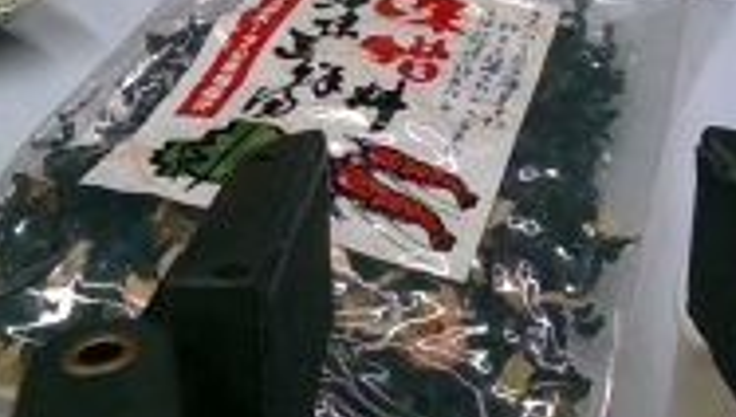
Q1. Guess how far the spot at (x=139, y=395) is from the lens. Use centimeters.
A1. 6.5

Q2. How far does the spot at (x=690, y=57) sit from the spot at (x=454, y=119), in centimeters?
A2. 9.8

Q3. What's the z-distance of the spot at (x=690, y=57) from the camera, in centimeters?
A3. 27.3

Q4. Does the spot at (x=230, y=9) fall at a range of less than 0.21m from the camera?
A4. No.

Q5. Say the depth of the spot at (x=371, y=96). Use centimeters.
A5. 23.7

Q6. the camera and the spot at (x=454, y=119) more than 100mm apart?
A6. Yes.

